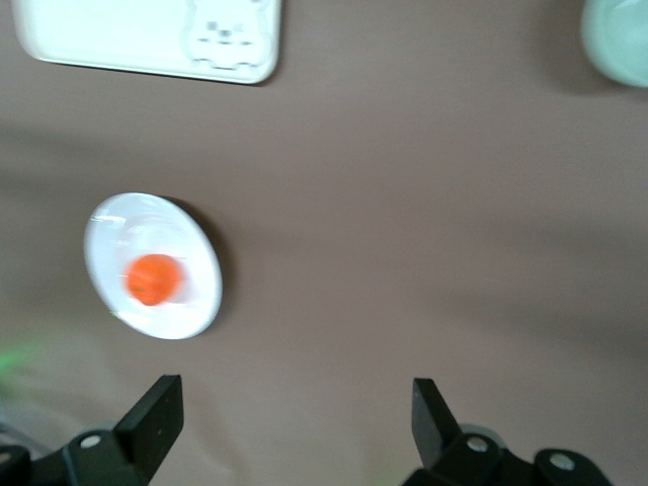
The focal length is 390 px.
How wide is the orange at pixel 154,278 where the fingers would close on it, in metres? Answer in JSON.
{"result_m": 0.079}
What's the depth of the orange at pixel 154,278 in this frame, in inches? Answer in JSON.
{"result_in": 21.2}
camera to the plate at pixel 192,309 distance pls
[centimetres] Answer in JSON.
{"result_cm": 59.6}
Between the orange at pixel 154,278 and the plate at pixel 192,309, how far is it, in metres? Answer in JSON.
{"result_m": 0.084}
